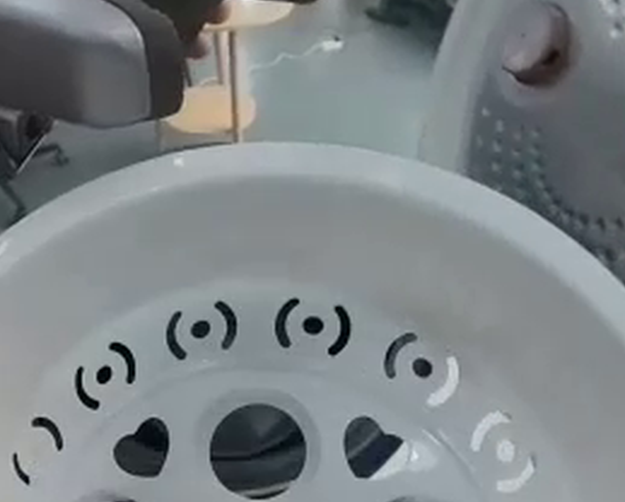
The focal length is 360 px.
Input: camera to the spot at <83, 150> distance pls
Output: Looks like 199.2 centimeters.
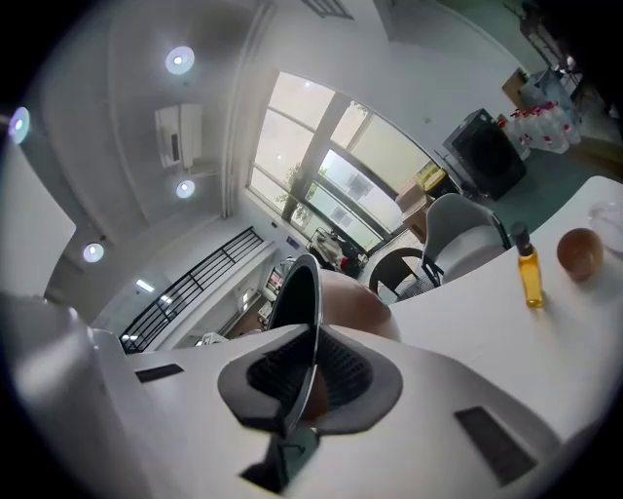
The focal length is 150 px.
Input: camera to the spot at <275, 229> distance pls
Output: Looks like 553.6 centimeters.
